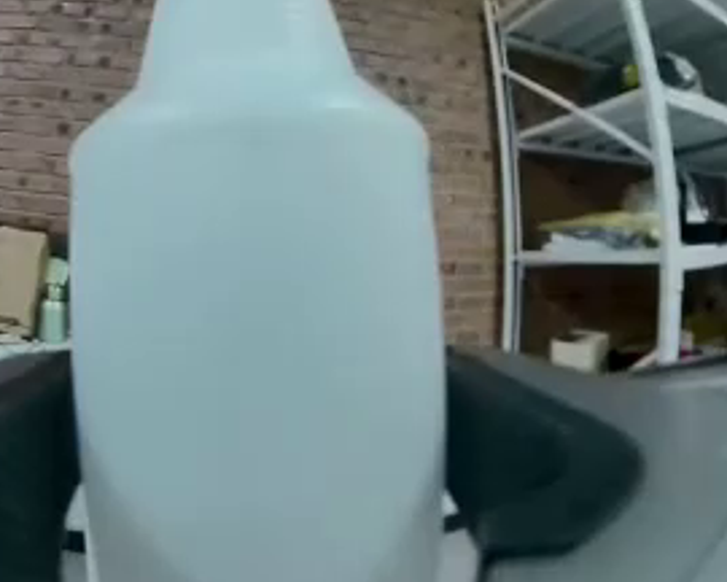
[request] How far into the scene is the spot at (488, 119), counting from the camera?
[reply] 146.1 centimeters
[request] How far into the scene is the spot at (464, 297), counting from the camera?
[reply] 148.3 centimeters
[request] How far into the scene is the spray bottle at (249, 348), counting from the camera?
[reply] 5.3 centimeters
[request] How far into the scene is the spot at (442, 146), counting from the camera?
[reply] 138.7 centimeters
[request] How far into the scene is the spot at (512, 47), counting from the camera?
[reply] 143.8 centimeters
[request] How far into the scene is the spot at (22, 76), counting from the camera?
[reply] 79.6 centimeters
